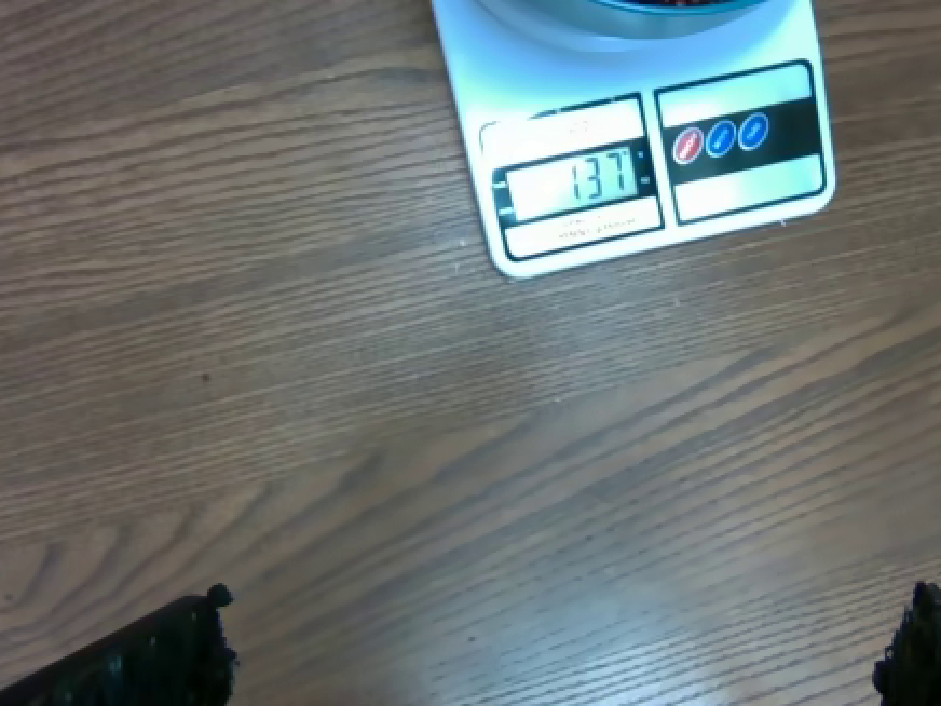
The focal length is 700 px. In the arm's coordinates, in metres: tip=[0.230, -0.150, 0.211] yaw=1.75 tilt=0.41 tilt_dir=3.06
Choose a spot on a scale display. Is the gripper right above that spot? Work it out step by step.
Scale display: pixel (592, 180)
Going straight down, the gripper lands at: (514, 435)
Gap right in the image: about 0.031 m
Gap up in the image: about 0.108 m
Image right, in the arm's axes = (cos(yaw), sin(yaw)) = (cos(1.75), sin(1.75)) = (-0.178, 0.984)
Image up, in the arm's axes = (-sin(yaw), cos(yaw)) = (-0.984, -0.178)
Move = gap right * image right + gap up * image up = 0.031 * (-0.178, 0.984) + 0.108 * (-0.984, -0.178) = (-0.112, 0.011) m
Goal = tip + move = (0.230, -0.150) + (-0.112, 0.011) = (0.118, -0.139) m
Length of the move = sqrt((-0.112)^2 + 0.011^2) = 0.113 m
Lined up (within 0.02 m)? 0.113 >= 0.02, so no
